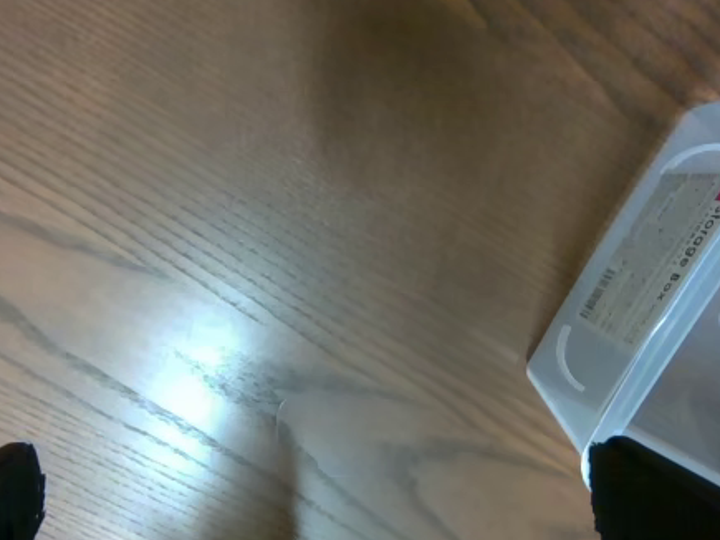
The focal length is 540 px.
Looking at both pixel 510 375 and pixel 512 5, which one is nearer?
pixel 512 5

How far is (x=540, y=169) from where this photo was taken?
10.93 inches

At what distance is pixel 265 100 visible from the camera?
26.1cm

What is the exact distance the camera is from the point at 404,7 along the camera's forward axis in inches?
10.14

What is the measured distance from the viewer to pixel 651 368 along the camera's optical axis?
0.197m

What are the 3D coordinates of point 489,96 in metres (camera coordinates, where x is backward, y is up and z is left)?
(-0.269, 0.085, -0.063)

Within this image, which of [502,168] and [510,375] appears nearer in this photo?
[502,168]

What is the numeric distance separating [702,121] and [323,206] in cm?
18.3

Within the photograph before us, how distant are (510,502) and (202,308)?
20.8cm

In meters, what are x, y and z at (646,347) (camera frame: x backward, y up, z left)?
(-0.198, -0.028, -0.103)

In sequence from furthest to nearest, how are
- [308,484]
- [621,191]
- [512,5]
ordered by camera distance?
[308,484], [621,191], [512,5]

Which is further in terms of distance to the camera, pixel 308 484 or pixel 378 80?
pixel 308 484

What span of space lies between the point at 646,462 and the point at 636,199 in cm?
22.4

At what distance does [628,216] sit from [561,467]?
0.147 metres

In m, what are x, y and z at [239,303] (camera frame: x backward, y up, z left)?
(-0.280, -0.018, 0.064)

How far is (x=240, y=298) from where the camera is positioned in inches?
11.00

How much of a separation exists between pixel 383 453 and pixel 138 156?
205 mm

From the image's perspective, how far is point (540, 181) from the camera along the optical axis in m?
0.279

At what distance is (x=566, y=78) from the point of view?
0.884 feet

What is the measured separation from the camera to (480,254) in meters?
0.284

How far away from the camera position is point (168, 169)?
264mm

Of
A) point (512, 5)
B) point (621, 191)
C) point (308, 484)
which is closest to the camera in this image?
point (512, 5)

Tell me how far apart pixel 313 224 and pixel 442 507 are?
180 millimetres
